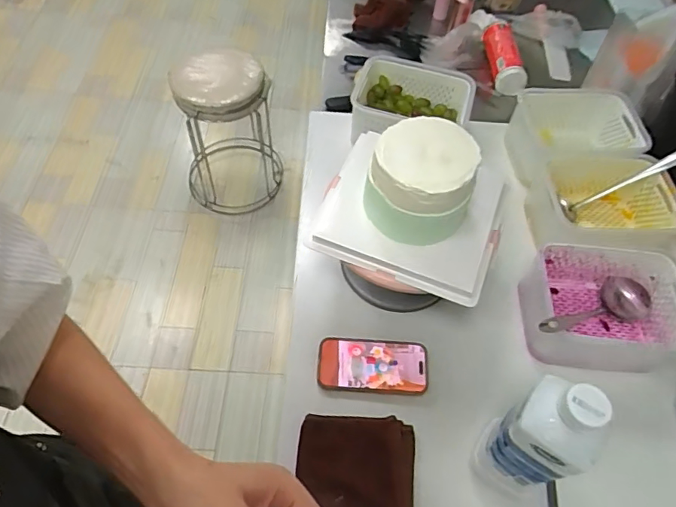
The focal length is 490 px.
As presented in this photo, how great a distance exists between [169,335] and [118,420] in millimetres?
1210

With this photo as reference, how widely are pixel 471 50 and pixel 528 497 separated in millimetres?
854

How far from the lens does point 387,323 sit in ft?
2.37

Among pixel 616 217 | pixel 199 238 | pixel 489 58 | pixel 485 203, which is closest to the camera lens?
pixel 485 203

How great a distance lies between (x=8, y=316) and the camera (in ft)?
1.17

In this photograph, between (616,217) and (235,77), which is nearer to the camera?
(616,217)

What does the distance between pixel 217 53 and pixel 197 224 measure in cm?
56.7

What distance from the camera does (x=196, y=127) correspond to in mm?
1704

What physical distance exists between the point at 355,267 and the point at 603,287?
0.41 metres

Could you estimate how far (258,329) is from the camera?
60.36 inches

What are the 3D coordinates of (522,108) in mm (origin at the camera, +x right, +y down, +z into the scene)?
(344, -271, 925)

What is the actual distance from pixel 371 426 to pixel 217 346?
962 millimetres

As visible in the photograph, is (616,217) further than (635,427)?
Yes

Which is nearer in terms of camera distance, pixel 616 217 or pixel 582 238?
pixel 582 238

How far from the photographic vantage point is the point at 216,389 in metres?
1.45

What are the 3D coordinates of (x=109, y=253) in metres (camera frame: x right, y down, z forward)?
(-0.781, -0.001, 1.691)

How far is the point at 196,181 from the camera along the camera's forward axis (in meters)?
1.77

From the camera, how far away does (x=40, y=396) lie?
0.38 metres

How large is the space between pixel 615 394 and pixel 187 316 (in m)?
1.22

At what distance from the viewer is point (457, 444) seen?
63.8cm

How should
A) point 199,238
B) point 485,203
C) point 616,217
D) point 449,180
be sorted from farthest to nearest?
point 199,238, point 616,217, point 485,203, point 449,180

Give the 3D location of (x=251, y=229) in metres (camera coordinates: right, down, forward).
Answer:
(-0.301, -0.083, 1.726)

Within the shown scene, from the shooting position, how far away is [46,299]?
1.265 feet
